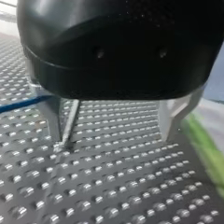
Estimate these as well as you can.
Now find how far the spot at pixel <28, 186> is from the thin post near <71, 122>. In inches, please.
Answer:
Around 3.0 in.
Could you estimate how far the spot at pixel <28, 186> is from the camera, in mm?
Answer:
Around 189 mm.
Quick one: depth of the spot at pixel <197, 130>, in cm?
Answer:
Around 42.9 cm.
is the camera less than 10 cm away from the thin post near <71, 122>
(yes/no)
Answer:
No.
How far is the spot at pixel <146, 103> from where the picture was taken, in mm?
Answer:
Around 486 mm.
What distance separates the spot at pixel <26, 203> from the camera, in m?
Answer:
Around 0.174 m.
